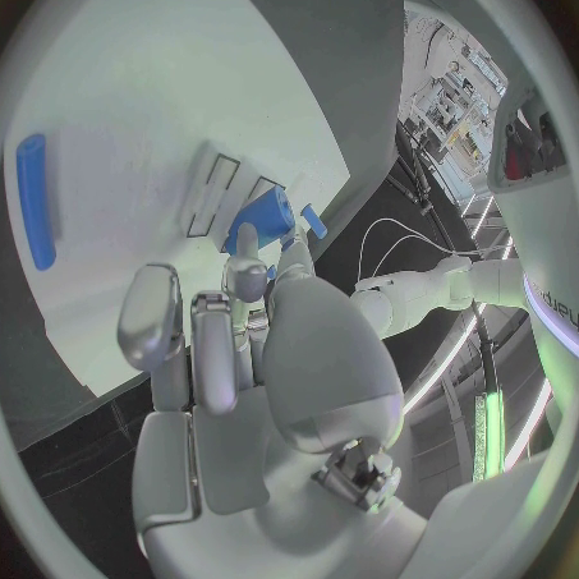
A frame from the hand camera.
Q1. What's the length of the vector from pixel column 293, row 119 to pixel column 421, row 170?
1: 0.674 m
2: 0.477 m
A1. 1

Q2. Depth ordering question: pixel column 247, row 196 in front of pixel column 275, row 249 relative to the camera?
1: Yes
2: No
A2. 1

Q3. How far is pixel column 293, row 119 from where the picture was taken?
1: 0.182 m
2: 0.113 m
3: 0.043 m
4: 0.070 m
A3. 2

